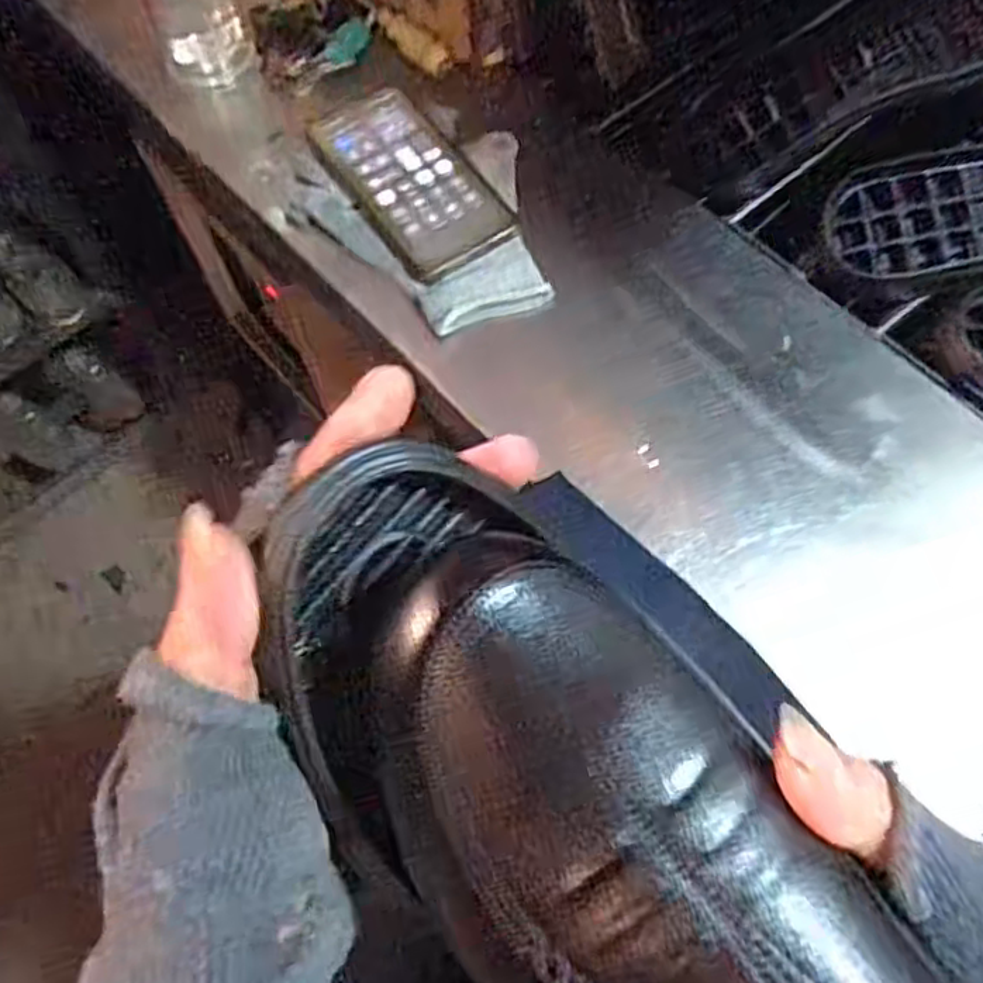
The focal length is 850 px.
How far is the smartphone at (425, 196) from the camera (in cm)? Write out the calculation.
Edge pixels: (345, 105), (469, 257)
True span across the line of sight ≈ 13.2 cm
Span in the image = √((469 - 345)² + (257 - 105)²) = 196 px
Distance = focal length · true span / span in the image = 850 · 13.2 / 196 = 57.2 cm
